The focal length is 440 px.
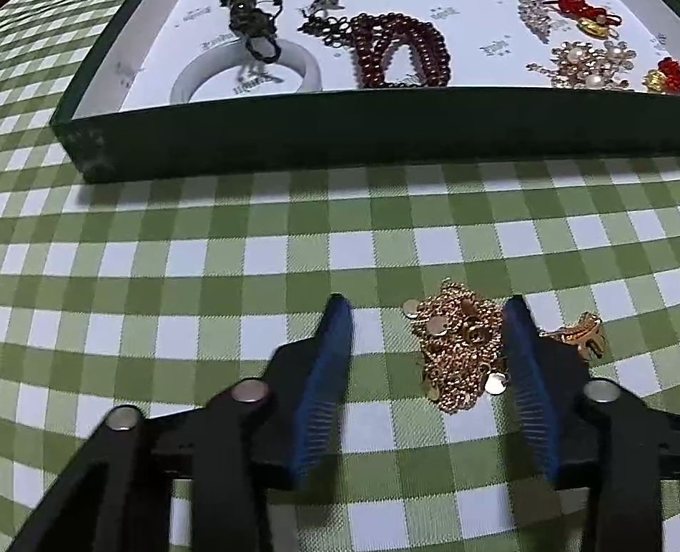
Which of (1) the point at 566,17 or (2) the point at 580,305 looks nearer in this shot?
(2) the point at 580,305

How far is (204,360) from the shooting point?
0.427 feet

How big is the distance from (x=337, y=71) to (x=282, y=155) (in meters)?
0.063

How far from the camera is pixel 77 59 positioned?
8.49 inches

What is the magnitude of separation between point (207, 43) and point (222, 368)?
17.3 centimetres

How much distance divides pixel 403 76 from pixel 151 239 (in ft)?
0.427

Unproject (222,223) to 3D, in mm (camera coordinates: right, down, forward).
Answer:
(-42, -17, 153)

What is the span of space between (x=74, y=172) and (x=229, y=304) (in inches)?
4.13

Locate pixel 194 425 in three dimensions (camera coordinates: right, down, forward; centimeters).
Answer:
(-2.9, 3.0, 8.0)

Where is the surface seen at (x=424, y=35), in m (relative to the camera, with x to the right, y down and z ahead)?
(0.038, -0.115, 0.186)

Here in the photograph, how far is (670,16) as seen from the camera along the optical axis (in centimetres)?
18.4

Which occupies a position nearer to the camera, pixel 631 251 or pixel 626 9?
pixel 631 251

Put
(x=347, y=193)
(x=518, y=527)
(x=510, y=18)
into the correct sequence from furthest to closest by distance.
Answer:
(x=510, y=18) → (x=347, y=193) → (x=518, y=527)

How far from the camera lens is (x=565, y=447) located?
6.6cm

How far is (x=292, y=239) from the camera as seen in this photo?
0.148 metres

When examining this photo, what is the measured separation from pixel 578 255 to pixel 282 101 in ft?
0.372

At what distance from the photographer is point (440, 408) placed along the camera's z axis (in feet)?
0.391

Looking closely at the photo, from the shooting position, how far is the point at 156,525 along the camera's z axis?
6.7 centimetres

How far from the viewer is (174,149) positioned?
150 millimetres

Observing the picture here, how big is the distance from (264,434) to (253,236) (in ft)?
0.279

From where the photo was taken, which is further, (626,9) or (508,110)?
(626,9)

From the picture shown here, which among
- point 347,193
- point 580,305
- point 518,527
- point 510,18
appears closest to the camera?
point 518,527

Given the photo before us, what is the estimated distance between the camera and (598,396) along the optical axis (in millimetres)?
73
